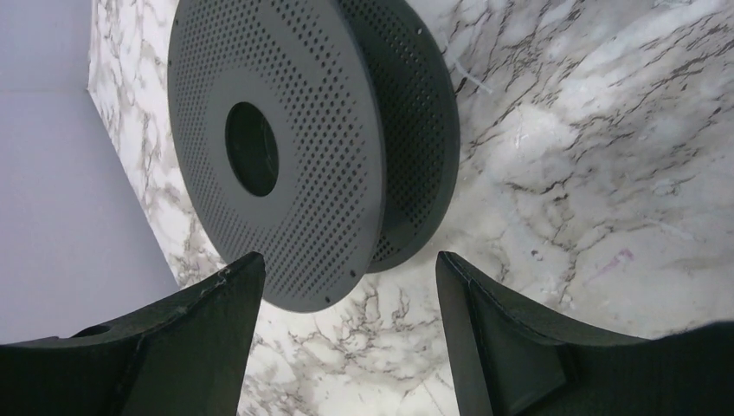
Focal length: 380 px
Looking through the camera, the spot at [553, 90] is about 6.4 in away.
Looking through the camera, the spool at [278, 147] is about 7.7 in away.
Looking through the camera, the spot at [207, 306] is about 3.6 in away.
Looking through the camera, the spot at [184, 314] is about 3.3 in away.
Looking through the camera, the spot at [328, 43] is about 6.0 in away.
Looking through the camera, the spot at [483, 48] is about 7.0 in away.
